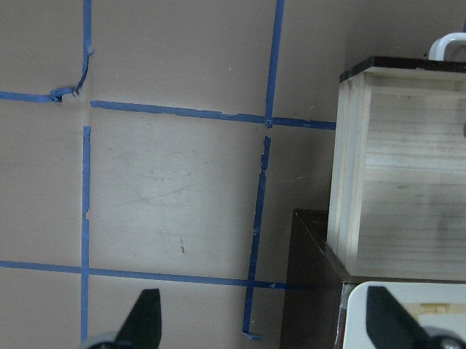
Is it a move to the right to line the TCP up with the handle @ (437, 50)? (yes/no) yes
How far ahead along the tool axis is the handle @ (437, 50) from the TCP? 232 millimeters
Up-down offset from the TCP line to the handle @ (437, 50), per the wrist camera? 174 millimeters up
